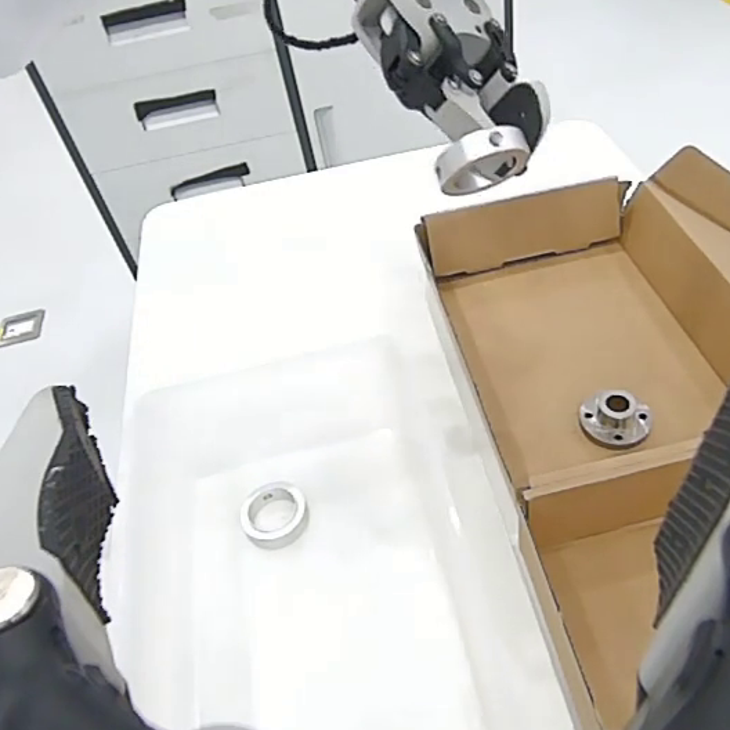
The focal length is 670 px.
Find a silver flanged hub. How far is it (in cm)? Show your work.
Location: (615, 420)
Edge pixels: (579, 418), (650, 418)
Size in the image = 650 - 579 = 71 px
Actual size ≈ 5.6 cm
Depth = focal length · actual size / size in the image = 670 · 5.6 / 71 = 52.8 cm
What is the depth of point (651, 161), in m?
2.014
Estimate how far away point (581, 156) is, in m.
0.816
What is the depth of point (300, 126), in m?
1.116
